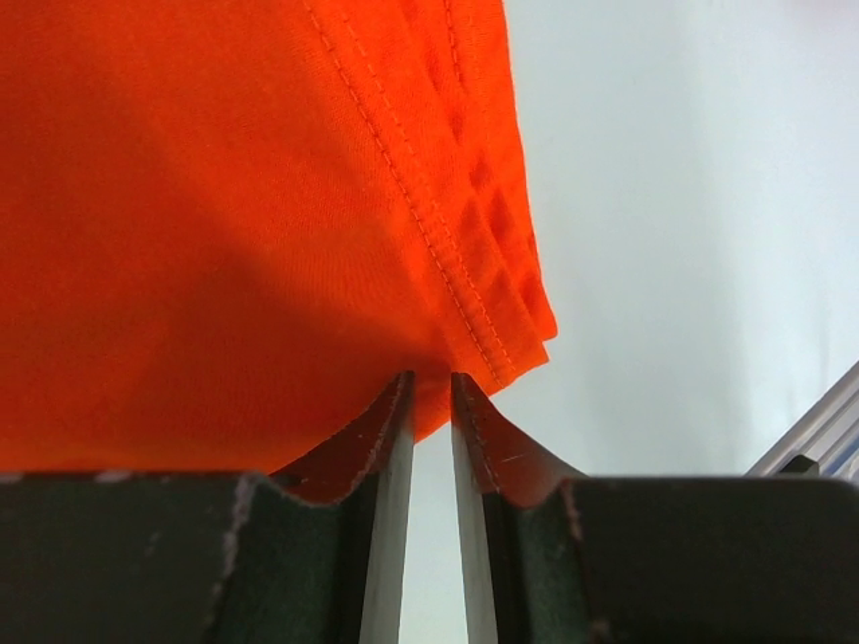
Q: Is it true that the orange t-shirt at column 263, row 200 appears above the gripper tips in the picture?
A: Yes.
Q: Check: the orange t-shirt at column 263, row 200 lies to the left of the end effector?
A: Yes
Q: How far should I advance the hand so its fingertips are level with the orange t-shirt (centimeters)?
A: The fingertips would draw level with the orange t-shirt after a forward move of 0.9 cm.
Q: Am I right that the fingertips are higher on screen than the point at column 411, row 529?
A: Yes.
